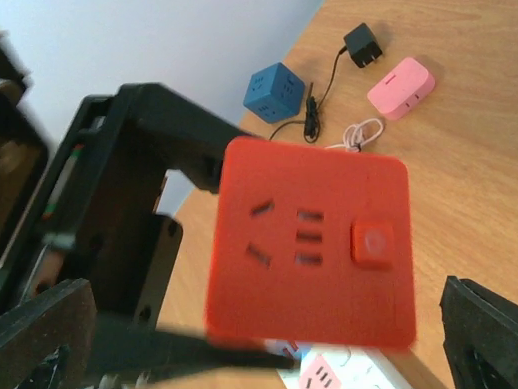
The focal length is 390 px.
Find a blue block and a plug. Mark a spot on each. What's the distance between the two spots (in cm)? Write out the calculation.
Blue block: at (274, 91), depth: about 54.2 cm
Plug: at (361, 43), depth: about 49.5 cm
Gap across the image: about 12.1 cm
Depth gap = 54.2 - 49.5 = 4.7 cm
Distance = sqrt(gap across the image^2 + depth gap^2) = sqrt(12.1^2 + 4.7^2) = 13.0 cm
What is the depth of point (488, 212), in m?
0.312
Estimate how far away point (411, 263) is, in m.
0.115
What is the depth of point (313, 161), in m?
0.124
